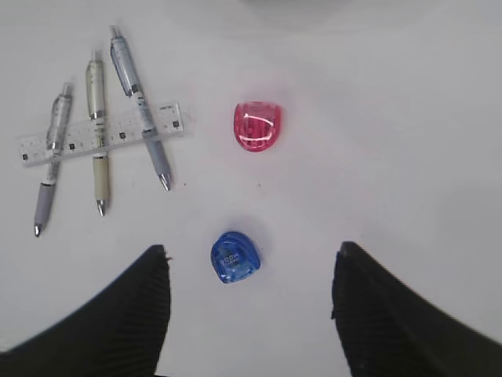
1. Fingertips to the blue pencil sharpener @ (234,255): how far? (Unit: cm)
About 21.1 cm straight-line.
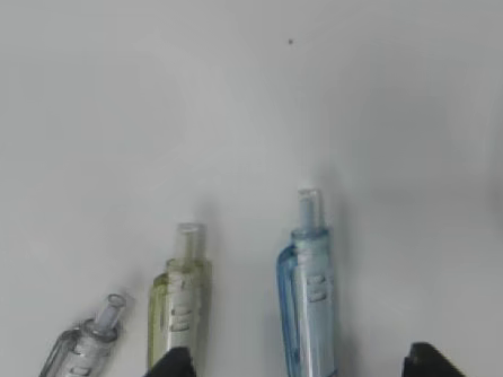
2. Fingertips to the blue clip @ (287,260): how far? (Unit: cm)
About 4.3 cm straight-line.
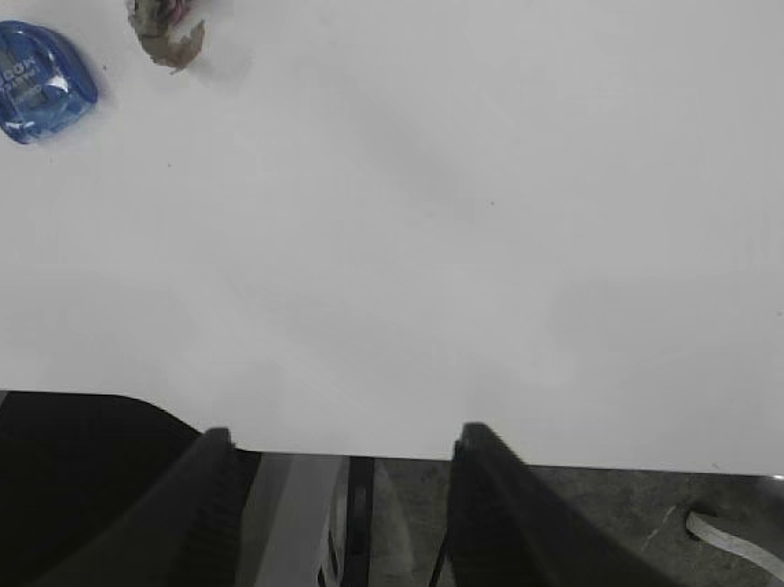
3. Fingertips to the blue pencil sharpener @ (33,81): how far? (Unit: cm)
About 19.8 cm straight-line.
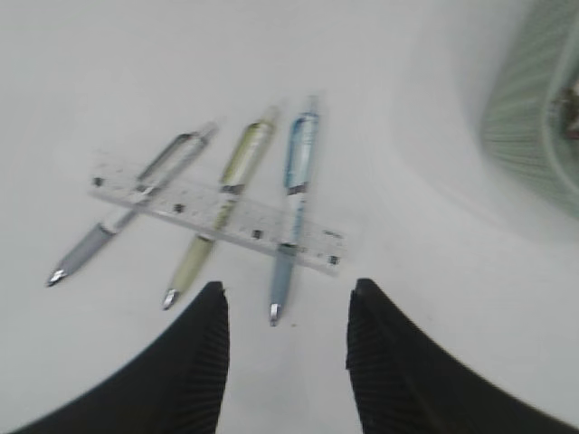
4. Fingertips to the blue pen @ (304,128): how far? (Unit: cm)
About 17.0 cm straight-line.
